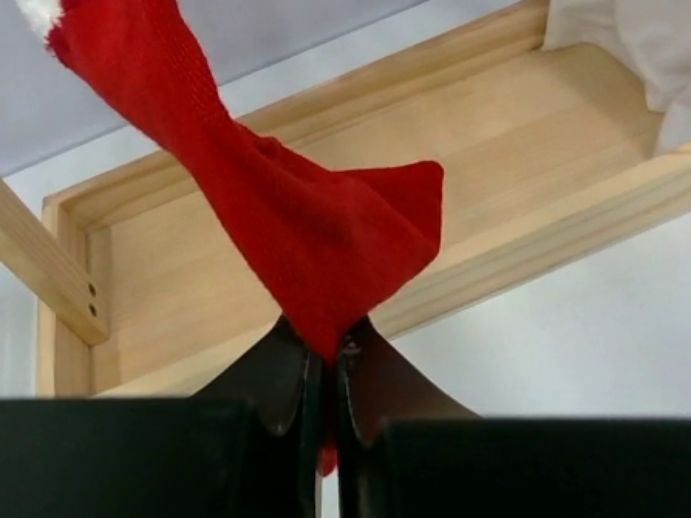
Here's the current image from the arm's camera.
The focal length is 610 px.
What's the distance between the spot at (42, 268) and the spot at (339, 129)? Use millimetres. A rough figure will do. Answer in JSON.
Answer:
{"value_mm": 280}
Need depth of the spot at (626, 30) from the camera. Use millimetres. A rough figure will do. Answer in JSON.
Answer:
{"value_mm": 468}
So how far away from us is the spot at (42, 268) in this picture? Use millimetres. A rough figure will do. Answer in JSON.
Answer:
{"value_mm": 399}
